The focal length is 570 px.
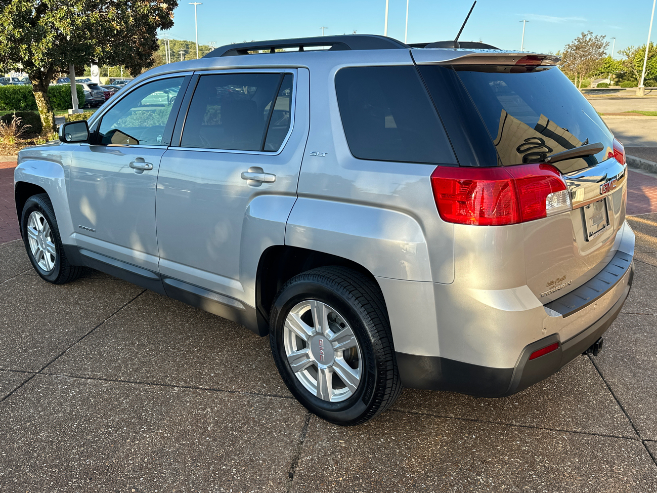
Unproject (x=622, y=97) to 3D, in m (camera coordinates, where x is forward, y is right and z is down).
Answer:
(46.79, 23.82, -12.06)

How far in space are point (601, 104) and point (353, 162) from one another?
1603 inches

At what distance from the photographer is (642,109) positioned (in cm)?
3169

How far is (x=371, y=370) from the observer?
8.81 feet

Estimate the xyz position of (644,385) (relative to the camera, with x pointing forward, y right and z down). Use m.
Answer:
(3.43, 1.86, 0.82)

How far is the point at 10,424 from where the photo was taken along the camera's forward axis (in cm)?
298

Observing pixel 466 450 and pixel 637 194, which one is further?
pixel 637 194

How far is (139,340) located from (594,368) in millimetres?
3008

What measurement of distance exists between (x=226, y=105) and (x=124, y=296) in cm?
218

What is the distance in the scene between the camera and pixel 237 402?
3.21 m

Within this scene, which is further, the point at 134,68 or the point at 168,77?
the point at 134,68

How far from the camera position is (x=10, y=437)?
288 centimetres

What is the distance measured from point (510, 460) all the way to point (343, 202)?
1475mm

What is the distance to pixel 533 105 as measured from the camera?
2648mm

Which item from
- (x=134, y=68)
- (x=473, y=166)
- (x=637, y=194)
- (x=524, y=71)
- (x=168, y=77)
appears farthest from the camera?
(x=134, y=68)

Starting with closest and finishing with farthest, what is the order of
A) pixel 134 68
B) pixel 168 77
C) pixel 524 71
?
pixel 524 71 → pixel 168 77 → pixel 134 68

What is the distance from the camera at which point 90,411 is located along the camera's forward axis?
122 inches

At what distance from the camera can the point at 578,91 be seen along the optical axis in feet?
10.5

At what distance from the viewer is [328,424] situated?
3030mm

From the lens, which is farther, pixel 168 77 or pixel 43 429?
pixel 168 77

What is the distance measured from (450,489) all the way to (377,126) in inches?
65.7

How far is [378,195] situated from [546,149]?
0.76 m

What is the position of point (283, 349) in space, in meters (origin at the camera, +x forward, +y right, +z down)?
(3.09, -0.25, 0.56)
